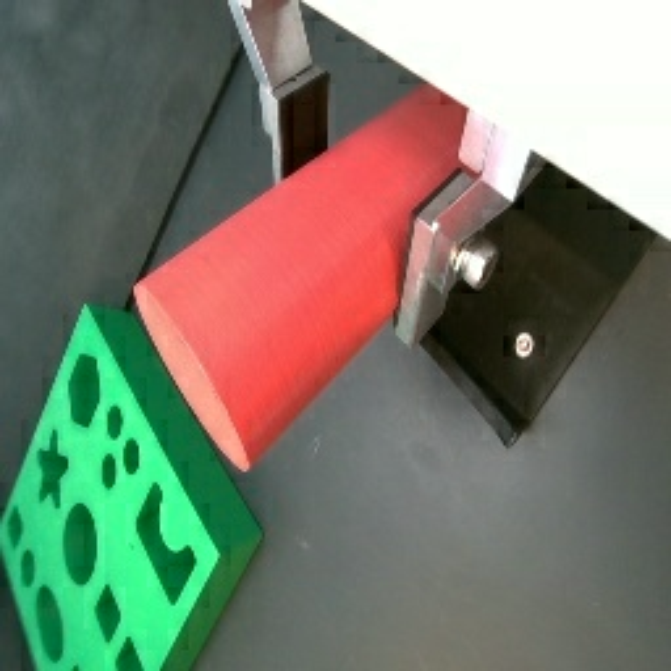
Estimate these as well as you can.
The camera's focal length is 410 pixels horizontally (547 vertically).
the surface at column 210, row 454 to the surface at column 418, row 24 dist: 32 centimeters
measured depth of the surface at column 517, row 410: 23 centimeters
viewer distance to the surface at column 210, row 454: 35 centimeters
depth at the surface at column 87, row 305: 38 centimeters
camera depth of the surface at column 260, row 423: 11 centimeters
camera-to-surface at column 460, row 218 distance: 11 centimeters
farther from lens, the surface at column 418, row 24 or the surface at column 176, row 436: the surface at column 176, row 436
